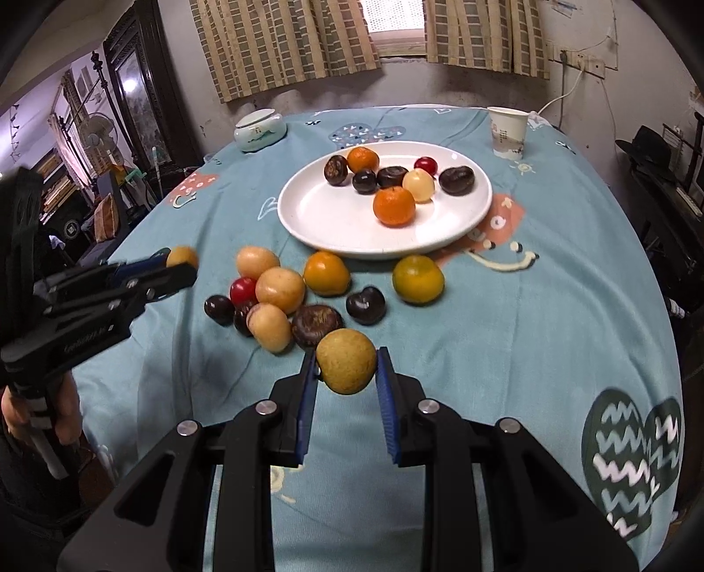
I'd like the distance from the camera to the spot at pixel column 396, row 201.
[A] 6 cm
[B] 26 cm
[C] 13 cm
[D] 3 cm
B
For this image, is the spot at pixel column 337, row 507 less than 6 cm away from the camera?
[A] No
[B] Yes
A
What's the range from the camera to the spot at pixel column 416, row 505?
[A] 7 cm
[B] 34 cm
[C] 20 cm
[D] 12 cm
D
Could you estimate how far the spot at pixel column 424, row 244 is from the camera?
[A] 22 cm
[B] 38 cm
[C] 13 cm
A
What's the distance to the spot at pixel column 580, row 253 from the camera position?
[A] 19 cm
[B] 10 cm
A
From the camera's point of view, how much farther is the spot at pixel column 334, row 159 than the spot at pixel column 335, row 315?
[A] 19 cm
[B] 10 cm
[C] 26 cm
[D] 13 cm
D
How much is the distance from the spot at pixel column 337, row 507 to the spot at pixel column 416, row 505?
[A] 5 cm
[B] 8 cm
A
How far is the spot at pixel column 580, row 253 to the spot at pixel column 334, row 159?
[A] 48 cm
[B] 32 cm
B
